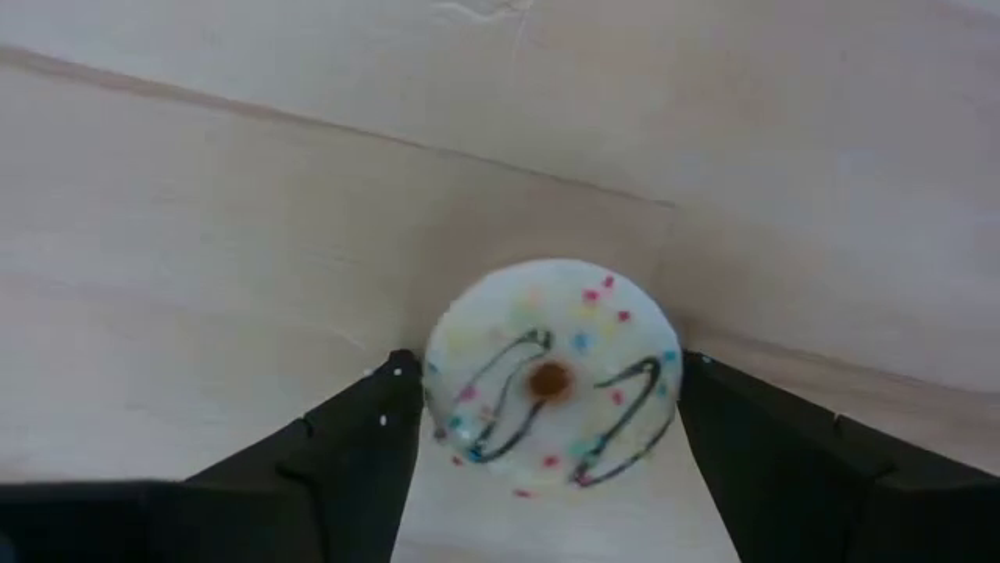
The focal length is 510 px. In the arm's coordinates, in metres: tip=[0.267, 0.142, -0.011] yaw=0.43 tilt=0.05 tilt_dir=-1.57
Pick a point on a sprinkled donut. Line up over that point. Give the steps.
Sprinkled donut: at (550, 380)
Spot straight below the gripper: (547, 372)
Gap right in the picture ≈ -0.001 m
Gap up in the picture ≈ 0.007 m
Picture right, in the arm's axes = (cos(yaw), sin(yaw)) = (cos(0.43), sin(0.43)) = (0.909, 0.417)
Picture up, in the arm's axes = (-sin(yaw), cos(yaw)) = (-0.417, 0.909)
Move = gap right × picture right + gap up × picture up = -0.001 × (0.909, 0.417) + 0.007 × (-0.417, 0.909) = (-0.004, 0.006) m
Target = tip + move = (0.267, 0.142) + (-0.004, 0.006) = (0.263, 0.148) m
Distance to move = √((-0.004)² + 0.006²) = 0.007 m
Lined up already (within 0.02 m)? 0.007 < 0.02, so yes
